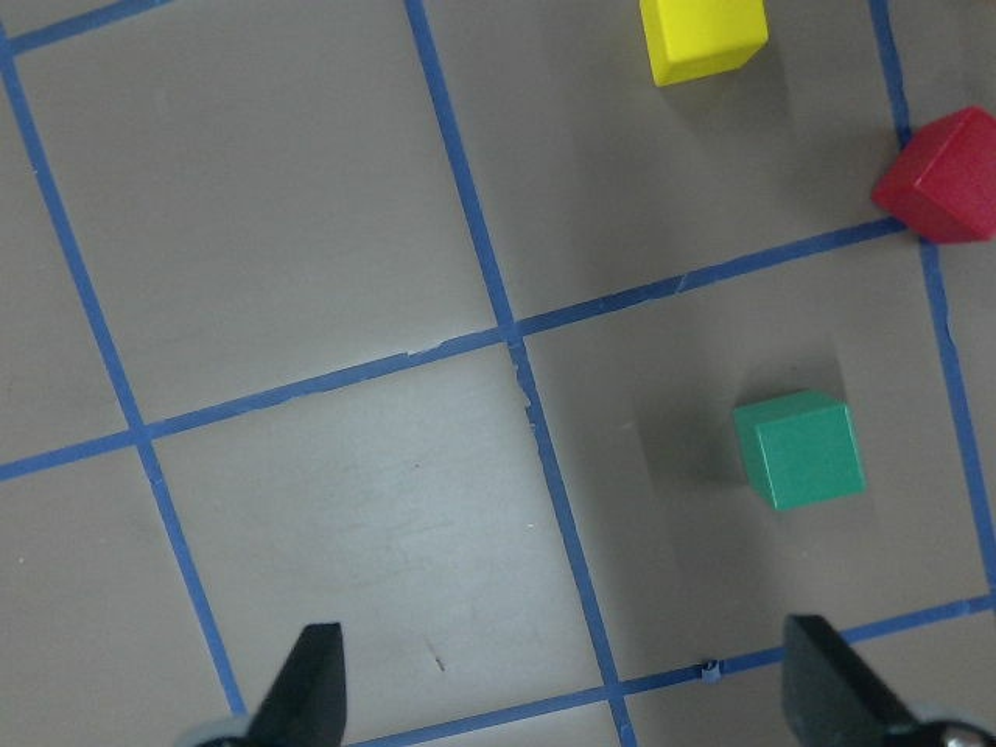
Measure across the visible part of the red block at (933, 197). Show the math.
Real span: about 6.4 cm
Edge pixels: (933, 122), (933, 243)
Span in pixels = 243 - 122 = 121 px
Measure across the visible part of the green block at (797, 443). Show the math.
Real span: about 6.3 cm
Edge pixels: (786, 394), (811, 503)
Span in pixels = sqrt((811 - 786)^2 + (503 - 394)^2) = 112 px
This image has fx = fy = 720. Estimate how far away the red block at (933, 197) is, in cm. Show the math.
Distance = focal length * real span / span in pixels = 720 * 6.4 / 121 = 38.1 cm
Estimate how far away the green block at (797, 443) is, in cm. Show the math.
Distance = focal length * real span / span in pixels = 720 * 6.3 / 112 = 40.5 cm
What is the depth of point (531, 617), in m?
0.45
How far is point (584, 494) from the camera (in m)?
0.44
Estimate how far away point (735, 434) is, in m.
0.43
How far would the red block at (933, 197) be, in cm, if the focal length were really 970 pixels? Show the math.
Distance = focal length * real span / span in pixels = 970 * 6.4 / 121 = 51.3 cm
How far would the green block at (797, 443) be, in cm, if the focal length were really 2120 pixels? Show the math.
Distance = focal length * real span / span in pixels = 2120 * 6.3 / 112 = 119.2 cm
